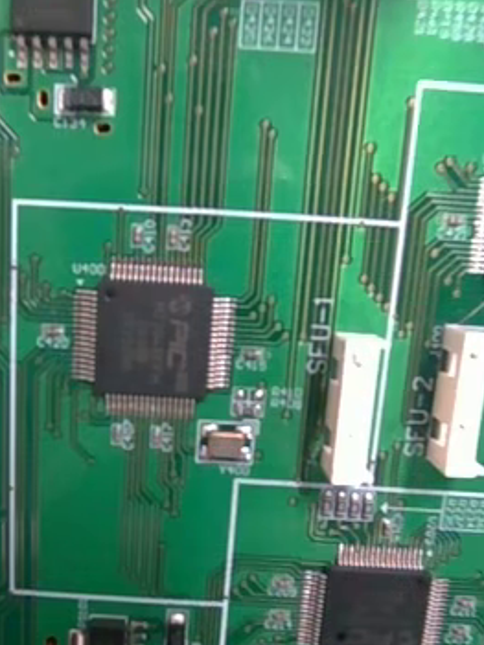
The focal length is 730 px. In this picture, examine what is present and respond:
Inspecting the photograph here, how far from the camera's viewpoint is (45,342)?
2.45 inches

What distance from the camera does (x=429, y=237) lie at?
0.209 feet

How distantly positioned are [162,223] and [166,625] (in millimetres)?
37

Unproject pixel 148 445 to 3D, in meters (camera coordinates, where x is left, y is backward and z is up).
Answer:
(0.008, -0.064, -0.011)

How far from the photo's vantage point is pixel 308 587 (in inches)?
2.61

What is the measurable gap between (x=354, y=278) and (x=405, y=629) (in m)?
0.033

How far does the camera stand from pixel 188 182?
0.062 metres

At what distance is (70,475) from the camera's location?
0.208 ft

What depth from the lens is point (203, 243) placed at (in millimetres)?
62

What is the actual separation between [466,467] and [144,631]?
0.109 feet

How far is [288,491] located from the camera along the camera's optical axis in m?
0.065

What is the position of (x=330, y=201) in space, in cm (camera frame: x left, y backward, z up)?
(-0.7, -6.3, 1.0)

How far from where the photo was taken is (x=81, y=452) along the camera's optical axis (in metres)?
0.063

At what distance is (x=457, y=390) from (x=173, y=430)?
0.96 inches

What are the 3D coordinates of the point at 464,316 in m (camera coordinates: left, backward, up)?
(-0.019, -0.065, 0.000)

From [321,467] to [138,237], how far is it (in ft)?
0.085

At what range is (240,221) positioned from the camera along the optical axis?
0.062m
